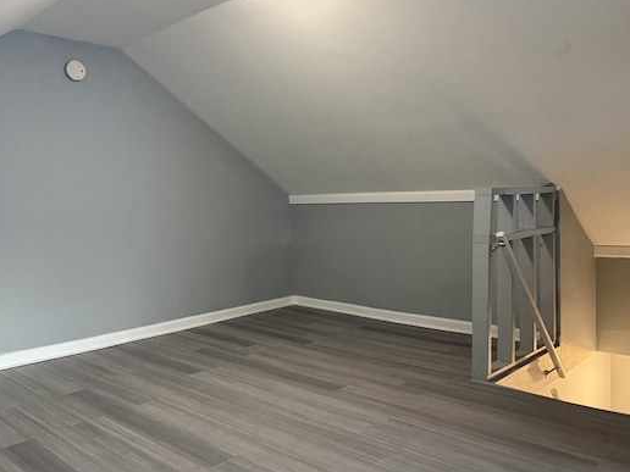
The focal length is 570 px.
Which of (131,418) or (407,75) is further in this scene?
(407,75)

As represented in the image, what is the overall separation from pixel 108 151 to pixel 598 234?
369cm

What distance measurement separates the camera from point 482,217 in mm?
3162

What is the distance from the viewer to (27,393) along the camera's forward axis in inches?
127

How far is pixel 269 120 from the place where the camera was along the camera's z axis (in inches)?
176

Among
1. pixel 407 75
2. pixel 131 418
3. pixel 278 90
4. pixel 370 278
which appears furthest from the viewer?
pixel 370 278

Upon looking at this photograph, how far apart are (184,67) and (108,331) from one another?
2052 mm

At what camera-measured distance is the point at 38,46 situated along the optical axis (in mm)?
3818

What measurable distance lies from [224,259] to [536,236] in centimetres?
262

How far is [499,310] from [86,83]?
3.26m

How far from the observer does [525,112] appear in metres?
3.33

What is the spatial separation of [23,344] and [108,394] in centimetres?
98

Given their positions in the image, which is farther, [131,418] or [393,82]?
[393,82]

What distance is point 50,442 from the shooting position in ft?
8.50

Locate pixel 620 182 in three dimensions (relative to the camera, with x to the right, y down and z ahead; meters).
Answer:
(1.92, -0.34, 3.60)

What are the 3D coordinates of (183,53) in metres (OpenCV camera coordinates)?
(-0.94, -1.31, 4.05)

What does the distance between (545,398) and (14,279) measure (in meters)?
3.33

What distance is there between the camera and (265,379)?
344 cm

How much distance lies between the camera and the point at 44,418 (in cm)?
287

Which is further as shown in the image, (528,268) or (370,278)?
(370,278)

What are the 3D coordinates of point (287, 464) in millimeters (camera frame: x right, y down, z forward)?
(-114, 945, 2370)

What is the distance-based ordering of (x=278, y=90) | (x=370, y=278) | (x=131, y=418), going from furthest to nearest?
(x=370, y=278), (x=278, y=90), (x=131, y=418)

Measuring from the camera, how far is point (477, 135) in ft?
12.2
